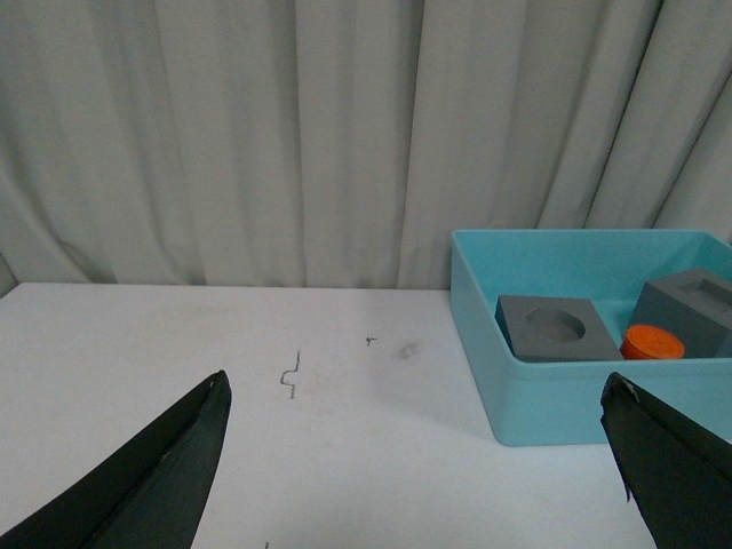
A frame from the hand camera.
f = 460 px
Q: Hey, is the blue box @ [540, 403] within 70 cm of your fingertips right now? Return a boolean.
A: True
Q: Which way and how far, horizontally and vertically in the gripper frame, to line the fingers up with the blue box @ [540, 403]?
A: 12.8 cm right; 19.2 cm down
